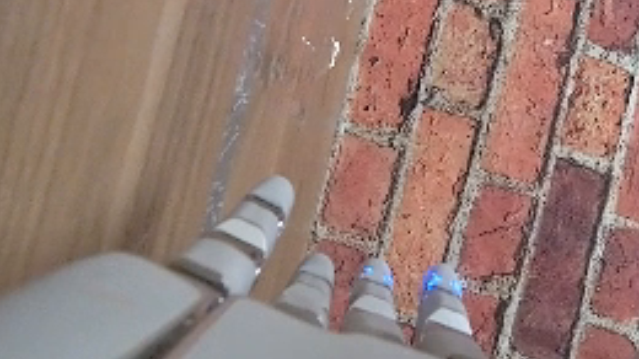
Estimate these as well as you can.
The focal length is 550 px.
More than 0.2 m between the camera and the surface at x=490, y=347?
yes
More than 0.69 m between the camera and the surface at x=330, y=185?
no
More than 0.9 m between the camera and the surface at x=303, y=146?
no
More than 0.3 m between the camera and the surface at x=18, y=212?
no
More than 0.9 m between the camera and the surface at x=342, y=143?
no
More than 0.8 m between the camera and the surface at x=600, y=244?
no
